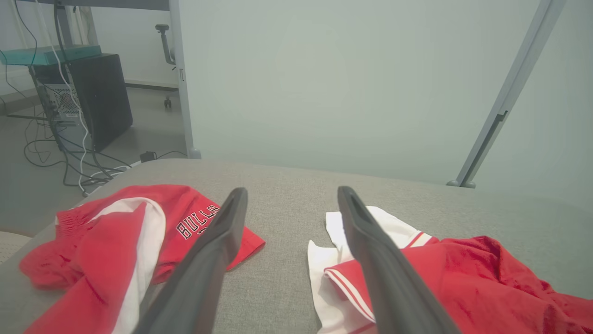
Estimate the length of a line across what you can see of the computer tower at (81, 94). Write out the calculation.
Actual size ≈ 39.9 cm
Opposite edges: (74, 59), (91, 140)
Size in pixels = √((91 − 74)² + (140 − 59)²) = 83 px
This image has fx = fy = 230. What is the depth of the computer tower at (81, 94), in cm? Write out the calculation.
Distance from the camera = focal length × actual size ÷ size in pixels = 230 × 39.9 ÷ 83 = 110.6 cm
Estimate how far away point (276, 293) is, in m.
0.242
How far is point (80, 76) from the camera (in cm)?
107.9
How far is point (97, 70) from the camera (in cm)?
119.8
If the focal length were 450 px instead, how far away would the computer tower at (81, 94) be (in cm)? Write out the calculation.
Distance from the camera = focal length × actual size ÷ size in pixels = 450 × 39.9 ÷ 83 = 216.3 cm
